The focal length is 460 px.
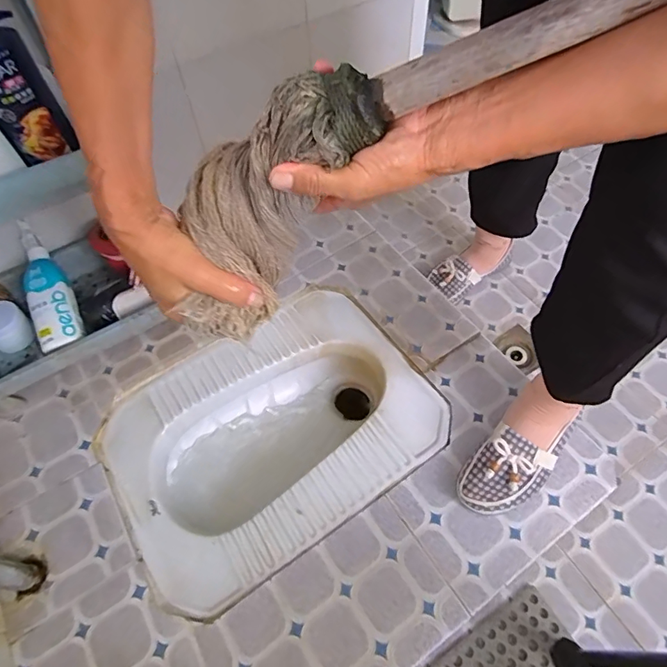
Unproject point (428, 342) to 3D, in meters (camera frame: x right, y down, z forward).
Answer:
(0.165, 0.015, 0.796)

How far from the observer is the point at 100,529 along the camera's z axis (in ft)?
2.222

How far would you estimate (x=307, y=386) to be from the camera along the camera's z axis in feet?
2.910

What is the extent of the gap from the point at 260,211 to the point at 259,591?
508 millimetres

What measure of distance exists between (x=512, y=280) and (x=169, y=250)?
823 mm

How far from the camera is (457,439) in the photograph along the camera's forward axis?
706 millimetres

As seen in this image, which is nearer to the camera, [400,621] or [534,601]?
[400,621]

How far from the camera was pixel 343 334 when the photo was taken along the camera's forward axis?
82.7 centimetres

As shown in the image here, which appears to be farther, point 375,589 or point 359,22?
point 359,22

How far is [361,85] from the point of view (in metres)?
0.295

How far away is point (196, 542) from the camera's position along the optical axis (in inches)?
26.44

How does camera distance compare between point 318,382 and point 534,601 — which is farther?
point 318,382

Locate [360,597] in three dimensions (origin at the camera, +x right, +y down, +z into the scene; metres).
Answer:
(0.035, 0.340, 0.606)

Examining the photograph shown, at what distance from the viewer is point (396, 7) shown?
3.011ft

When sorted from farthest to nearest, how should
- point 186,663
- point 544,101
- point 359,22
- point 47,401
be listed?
point 359,22 → point 47,401 → point 186,663 → point 544,101

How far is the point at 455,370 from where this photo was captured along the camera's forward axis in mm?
764

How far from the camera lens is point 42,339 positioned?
76.1 centimetres

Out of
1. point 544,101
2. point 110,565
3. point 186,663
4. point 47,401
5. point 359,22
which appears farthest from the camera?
point 359,22

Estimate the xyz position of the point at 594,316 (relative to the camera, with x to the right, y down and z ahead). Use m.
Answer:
(0.265, -0.018, 0.466)

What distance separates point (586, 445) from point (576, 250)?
0.345 meters

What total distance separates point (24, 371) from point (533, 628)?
0.847m

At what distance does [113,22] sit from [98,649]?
692 mm

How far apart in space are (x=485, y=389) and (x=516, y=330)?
0.774 feet
